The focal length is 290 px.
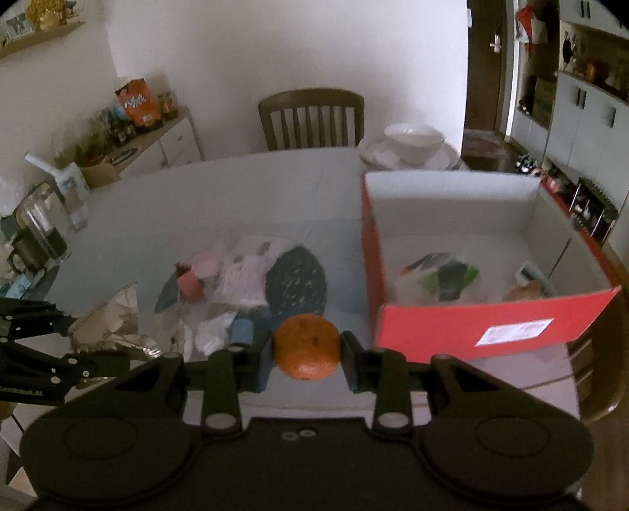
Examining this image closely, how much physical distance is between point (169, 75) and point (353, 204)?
4.045 feet

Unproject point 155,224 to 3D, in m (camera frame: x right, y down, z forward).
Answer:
(-0.325, -0.092, 0.551)

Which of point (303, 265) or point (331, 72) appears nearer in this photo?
point (303, 265)

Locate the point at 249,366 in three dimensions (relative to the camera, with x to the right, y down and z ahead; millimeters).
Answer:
(-22, 35, 99)

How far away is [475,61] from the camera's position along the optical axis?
78.94 inches

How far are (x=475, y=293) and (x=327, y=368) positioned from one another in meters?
0.25

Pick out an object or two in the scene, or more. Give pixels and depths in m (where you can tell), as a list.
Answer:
- glass jug [55,232]
- red box [472,326]: 0.222 m
- packet [106,322]: 0.181 m
- wooden chair [311,118]: 1.193 m

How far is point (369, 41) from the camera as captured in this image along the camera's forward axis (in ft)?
3.05

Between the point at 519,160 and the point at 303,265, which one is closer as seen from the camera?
the point at 303,265

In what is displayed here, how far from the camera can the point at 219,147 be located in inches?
53.47

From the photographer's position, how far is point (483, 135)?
2.50 m

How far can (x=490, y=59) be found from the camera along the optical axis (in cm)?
194.0

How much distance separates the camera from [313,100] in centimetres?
109.9

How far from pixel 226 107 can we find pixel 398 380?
4.707 feet

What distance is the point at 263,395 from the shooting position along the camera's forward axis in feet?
0.93

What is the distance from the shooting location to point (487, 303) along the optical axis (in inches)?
11.77

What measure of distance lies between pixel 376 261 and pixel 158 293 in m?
0.33

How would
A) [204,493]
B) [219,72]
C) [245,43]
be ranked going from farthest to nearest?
1. [219,72]
2. [245,43]
3. [204,493]
